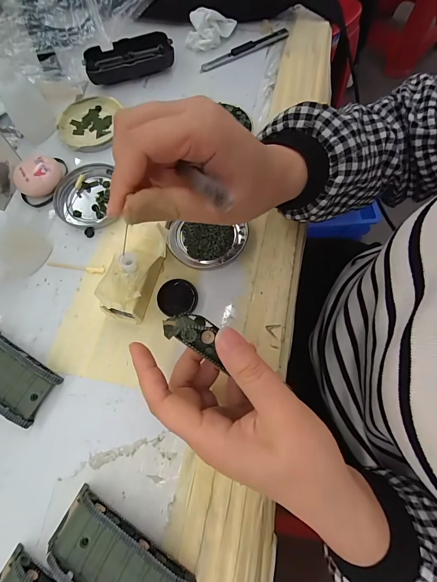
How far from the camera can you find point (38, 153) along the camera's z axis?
34.2 centimetres

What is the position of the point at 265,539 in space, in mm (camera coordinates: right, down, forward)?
(31, 173, 222)

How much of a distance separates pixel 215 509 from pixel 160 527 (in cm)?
4.2

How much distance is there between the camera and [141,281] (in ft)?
0.819

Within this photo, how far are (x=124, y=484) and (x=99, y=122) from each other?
378 mm

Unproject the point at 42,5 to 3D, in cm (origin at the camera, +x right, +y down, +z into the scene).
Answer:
(-23.5, -38.0, 37.0)

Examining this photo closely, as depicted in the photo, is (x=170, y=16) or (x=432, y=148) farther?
(x=170, y=16)

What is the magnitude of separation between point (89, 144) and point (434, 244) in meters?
0.346

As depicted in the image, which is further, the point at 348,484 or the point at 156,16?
the point at 156,16

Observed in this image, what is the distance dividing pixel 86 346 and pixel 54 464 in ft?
0.300

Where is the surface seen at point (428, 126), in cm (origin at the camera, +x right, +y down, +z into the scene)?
(17.9, -14.3, 26.7)

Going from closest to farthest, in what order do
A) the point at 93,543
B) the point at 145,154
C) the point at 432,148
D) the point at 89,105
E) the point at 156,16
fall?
the point at 145,154 < the point at 93,543 < the point at 432,148 < the point at 89,105 < the point at 156,16

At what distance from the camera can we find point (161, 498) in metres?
0.228

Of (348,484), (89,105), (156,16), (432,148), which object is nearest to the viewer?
(348,484)

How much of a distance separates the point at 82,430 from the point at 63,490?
0.136 feet

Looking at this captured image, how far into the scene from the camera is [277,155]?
0.640 feet

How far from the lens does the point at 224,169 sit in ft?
0.556

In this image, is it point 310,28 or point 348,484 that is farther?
point 310,28

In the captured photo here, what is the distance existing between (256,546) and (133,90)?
1.590 feet

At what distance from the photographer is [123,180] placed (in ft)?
0.513

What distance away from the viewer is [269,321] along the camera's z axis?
27.1 cm

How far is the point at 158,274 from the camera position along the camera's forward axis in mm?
285

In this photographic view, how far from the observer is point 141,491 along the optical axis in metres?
0.229
